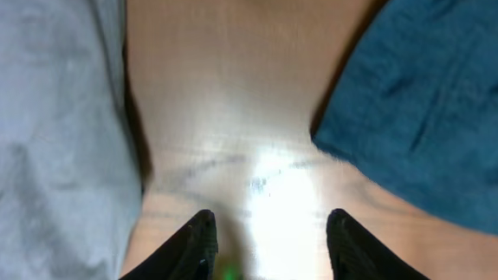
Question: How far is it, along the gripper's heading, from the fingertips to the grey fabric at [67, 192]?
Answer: About 13.0 centimeters along the axis.

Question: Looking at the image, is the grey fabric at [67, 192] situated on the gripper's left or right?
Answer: From what I can see, left.

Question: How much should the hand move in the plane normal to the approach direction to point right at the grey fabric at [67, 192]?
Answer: Go 18.7 centimeters to the left and 9.5 centimeters down.

